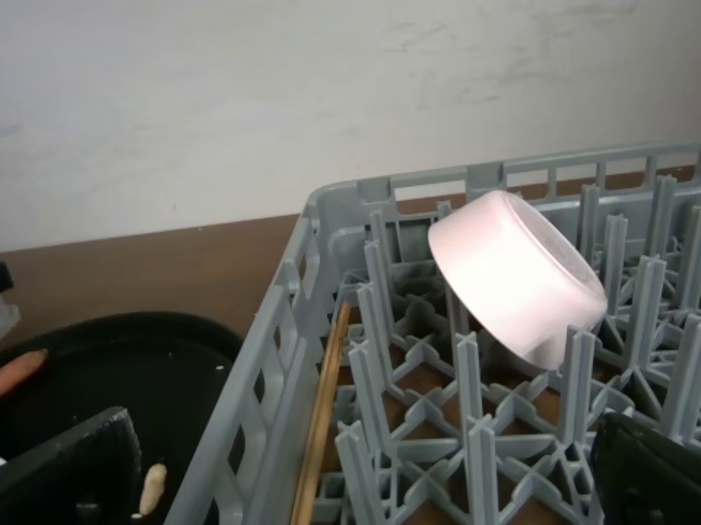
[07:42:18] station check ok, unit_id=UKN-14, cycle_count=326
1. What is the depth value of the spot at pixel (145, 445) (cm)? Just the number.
32.9
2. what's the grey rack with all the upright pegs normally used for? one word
dishwashing
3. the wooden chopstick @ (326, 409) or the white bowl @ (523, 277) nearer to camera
white bowl
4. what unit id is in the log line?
UKN-14
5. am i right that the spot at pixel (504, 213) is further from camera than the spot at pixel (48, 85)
no
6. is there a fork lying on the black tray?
no, there's no fork to be seen on it.
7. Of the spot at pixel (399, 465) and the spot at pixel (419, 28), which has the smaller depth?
spot at pixel (399, 465)
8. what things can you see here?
a grey peg rack with a white bowl and a thin wooden stick in it, a round black tray with some food scraps, and parts of a black gripper on a brown table.
